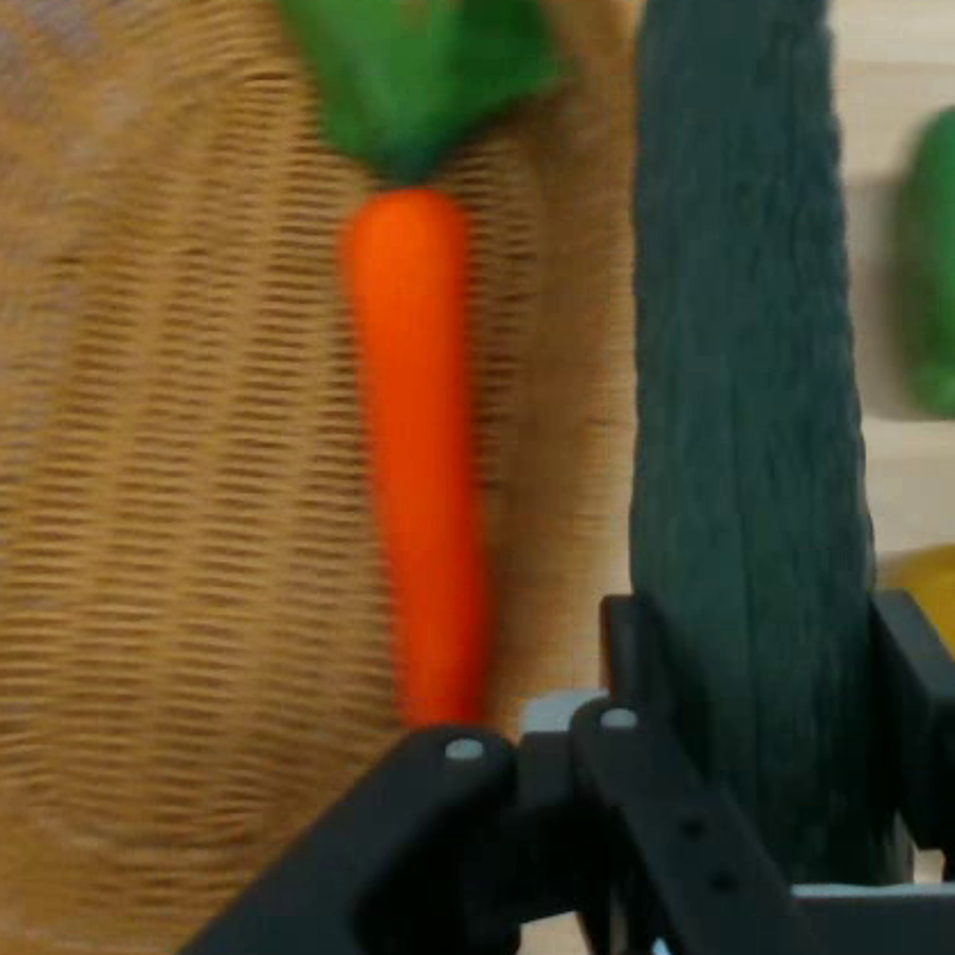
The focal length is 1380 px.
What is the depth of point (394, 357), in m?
0.412
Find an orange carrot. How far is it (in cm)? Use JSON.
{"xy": [407, 245], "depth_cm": 41.8}
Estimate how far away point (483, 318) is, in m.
0.445
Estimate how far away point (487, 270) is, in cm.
45.2
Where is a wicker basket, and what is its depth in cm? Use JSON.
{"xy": [97, 663], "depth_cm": 43.0}
